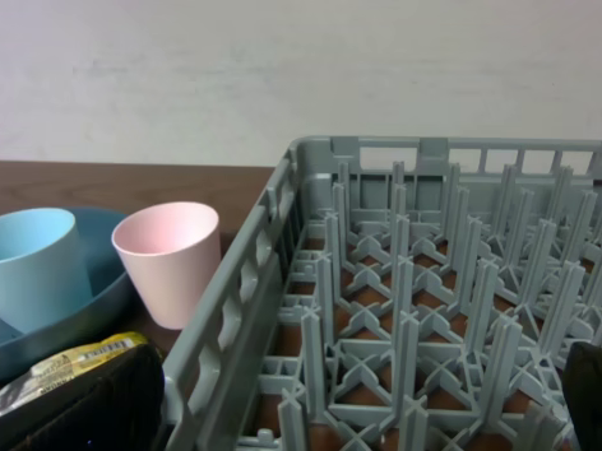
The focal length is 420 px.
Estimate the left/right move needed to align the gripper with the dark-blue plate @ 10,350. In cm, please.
22.0 centimeters to the left

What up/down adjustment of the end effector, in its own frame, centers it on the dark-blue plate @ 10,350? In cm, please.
10.9 centimeters down

